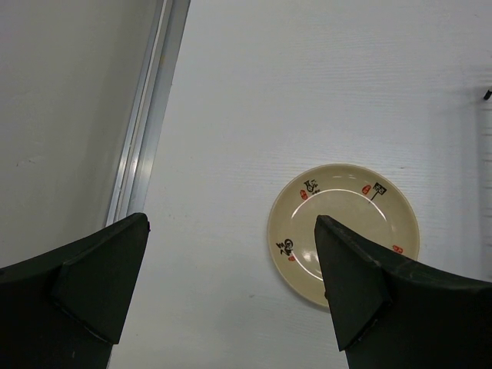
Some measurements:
[request] Along the gripper's pointing direction, how far is the fingertip plane from the cream-tan plate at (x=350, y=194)?
[reply] 124 millimetres
[request] How should I move, left or right, to get my gripper in line with the cream-tan plate?
[reply] Right
